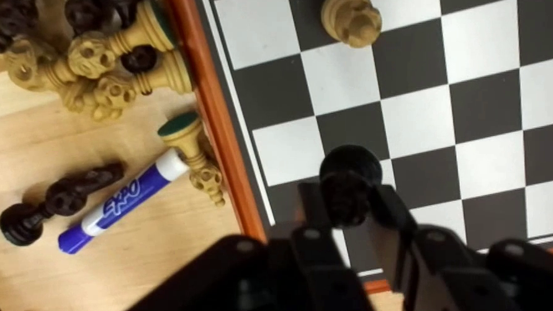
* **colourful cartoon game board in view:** False
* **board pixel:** (484, 104)
